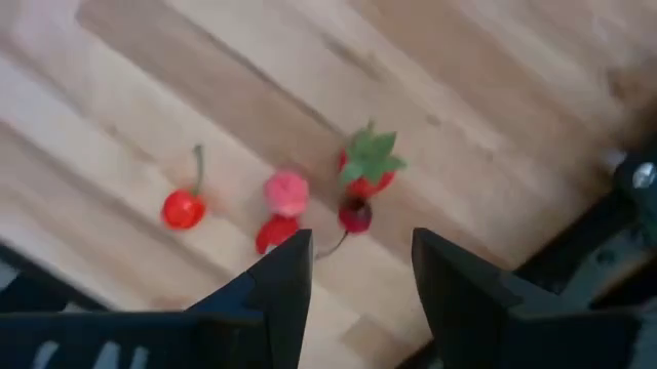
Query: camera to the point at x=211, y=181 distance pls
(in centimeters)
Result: Estimated at 21.7 cm.
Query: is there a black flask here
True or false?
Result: False.
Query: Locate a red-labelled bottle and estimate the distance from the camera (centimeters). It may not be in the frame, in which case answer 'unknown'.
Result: unknown
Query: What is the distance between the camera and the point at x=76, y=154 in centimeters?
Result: 22.7 cm, roughly.
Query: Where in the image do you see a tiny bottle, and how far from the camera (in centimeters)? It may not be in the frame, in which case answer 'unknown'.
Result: unknown
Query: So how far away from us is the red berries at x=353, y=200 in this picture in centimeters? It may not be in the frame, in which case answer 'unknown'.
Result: I'd say 21.2 cm.
